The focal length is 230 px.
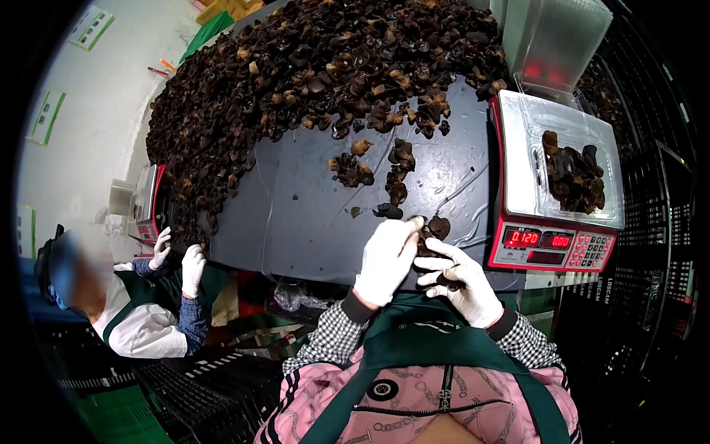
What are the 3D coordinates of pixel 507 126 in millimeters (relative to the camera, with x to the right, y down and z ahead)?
(233, -146, 288)

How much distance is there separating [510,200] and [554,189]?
0.082 meters

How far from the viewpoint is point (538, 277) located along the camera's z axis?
33.6 cm

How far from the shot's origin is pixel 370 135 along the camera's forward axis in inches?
18.16

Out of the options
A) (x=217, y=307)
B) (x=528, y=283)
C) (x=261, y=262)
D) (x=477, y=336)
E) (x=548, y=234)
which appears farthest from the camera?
(x=217, y=307)

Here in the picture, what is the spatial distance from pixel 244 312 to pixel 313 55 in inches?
44.91

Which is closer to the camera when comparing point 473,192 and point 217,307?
point 473,192

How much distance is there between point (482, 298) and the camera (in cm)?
28.2

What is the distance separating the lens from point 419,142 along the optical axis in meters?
0.430

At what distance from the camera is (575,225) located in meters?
0.253

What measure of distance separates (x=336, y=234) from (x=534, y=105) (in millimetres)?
458

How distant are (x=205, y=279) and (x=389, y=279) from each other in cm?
76.1

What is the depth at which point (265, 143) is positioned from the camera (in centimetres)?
54.1

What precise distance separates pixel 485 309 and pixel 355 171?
34.2 cm

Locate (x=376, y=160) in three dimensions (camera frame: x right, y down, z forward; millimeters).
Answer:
(29, -117, 451)

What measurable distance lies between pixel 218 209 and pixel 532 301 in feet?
4.785

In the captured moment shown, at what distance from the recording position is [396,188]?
1.352ft

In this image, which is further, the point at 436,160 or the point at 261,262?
the point at 261,262

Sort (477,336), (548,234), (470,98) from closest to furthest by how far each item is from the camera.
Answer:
(477,336) → (548,234) → (470,98)

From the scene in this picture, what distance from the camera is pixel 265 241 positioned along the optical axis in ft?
1.648

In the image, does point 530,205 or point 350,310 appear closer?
point 530,205

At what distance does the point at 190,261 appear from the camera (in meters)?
0.513

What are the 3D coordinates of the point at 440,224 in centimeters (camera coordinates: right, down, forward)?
(14.0, 1.1, 39.4)
